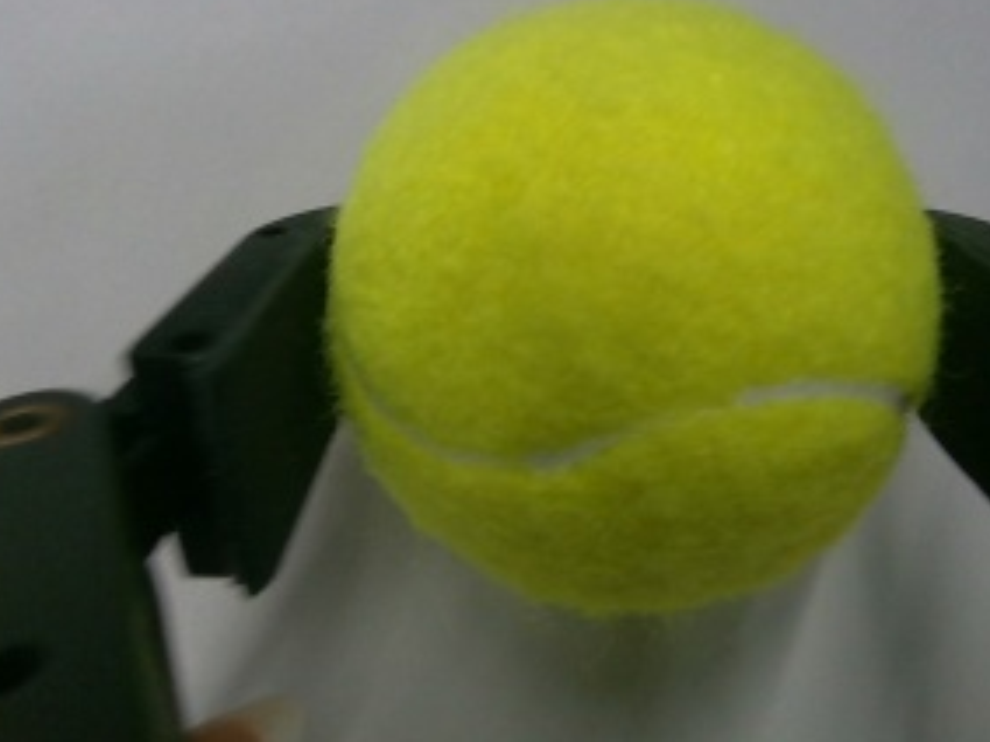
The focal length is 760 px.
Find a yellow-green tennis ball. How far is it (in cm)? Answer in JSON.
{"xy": [634, 267], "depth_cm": 5.7}
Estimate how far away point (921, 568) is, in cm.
11.3
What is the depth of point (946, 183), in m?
0.15
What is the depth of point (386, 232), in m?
0.06
